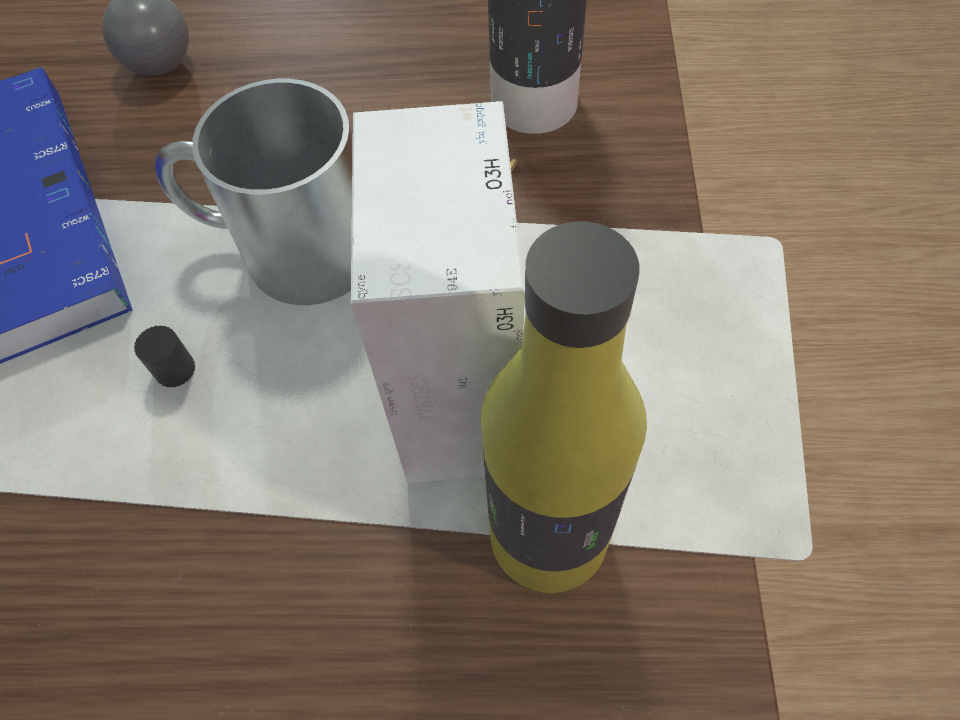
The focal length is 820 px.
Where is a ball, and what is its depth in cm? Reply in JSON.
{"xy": [145, 35], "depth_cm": 55.2}
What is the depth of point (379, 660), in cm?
39.1
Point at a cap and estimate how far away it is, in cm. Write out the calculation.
Location: (164, 356)
Endpoints: (145, 330), (184, 382)
Size in pixels = √((184 - 145)² + (382 - 330)²) = 65 px
Real size ≈ 3.6 cm
Depth = focal length · real size / size in pixels = 820 · 3.6 / 65 = 45.4 cm
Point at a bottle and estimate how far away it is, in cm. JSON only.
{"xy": [564, 412], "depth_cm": 25.5}
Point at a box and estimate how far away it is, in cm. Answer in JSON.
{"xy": [435, 275], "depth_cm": 28.5}
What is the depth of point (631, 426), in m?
0.276
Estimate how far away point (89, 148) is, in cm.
56.2
